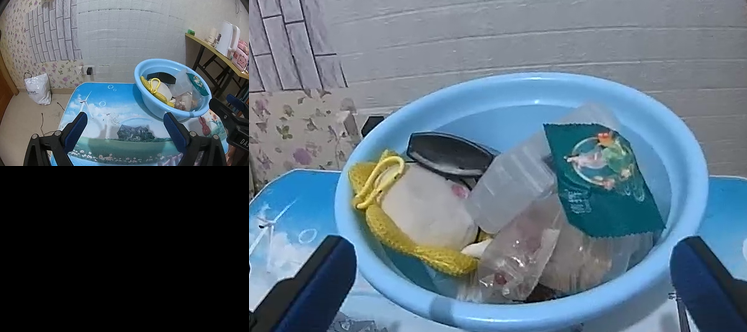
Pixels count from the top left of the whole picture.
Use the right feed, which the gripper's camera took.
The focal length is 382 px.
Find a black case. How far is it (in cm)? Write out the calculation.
Pixel: (450, 152)
Opposite edges: (440, 175), (457, 136)
Size in the image = √((457 - 440)² + (175 - 136)²) = 43 px
True size ≈ 2.8 cm
Depth = focal length × true size / size in the image = 382 × 2.8 / 43 = 24.9 cm
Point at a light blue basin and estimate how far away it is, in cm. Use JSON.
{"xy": [686, 205], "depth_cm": 20.1}
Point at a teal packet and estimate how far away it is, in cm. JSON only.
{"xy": [602, 183], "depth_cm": 20.1}
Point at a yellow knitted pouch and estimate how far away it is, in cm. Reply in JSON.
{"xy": [400, 242], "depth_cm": 21.0}
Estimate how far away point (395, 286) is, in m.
0.170
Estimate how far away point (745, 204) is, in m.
0.308
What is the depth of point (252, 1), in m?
0.756
